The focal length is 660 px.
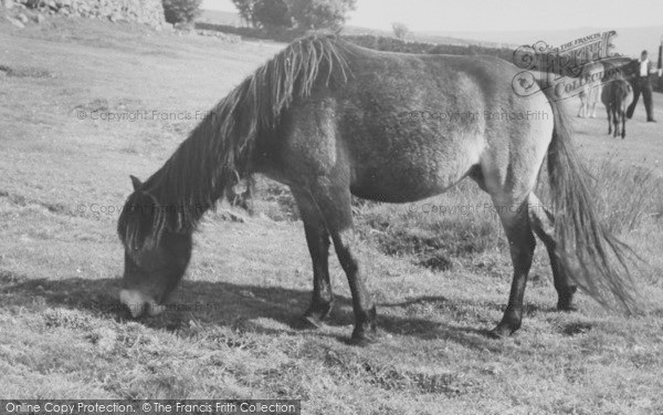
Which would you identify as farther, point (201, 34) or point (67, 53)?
point (201, 34)

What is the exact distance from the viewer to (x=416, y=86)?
573 cm

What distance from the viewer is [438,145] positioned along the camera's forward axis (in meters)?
5.72

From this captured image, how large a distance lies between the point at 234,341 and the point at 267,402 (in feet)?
3.45

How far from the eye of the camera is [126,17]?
31.9 m

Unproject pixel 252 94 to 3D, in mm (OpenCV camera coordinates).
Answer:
(-668, -953, 5539)

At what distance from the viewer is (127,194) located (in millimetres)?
9781

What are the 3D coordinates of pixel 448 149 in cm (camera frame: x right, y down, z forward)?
(102, -50, 575)

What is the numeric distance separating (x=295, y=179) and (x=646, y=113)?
22100mm

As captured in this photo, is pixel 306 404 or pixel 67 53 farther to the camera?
pixel 67 53

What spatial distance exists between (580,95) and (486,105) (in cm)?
1829

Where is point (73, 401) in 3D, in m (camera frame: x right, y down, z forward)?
(-1.68, 1.26, 4.27)

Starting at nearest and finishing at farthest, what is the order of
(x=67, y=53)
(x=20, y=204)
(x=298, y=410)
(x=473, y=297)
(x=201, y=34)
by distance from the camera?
(x=298, y=410), (x=473, y=297), (x=20, y=204), (x=67, y=53), (x=201, y=34)

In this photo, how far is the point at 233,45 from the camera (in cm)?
3572

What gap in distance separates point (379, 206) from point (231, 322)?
4866 mm

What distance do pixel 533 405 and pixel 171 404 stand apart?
2581 millimetres

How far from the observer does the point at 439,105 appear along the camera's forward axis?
5.73 metres

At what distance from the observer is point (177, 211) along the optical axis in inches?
219

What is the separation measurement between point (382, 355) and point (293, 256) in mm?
3056

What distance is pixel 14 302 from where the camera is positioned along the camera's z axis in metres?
5.75

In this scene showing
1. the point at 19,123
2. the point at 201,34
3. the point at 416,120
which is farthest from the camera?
the point at 201,34

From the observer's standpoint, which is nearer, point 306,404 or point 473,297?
point 306,404

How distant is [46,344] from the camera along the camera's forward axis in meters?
5.01
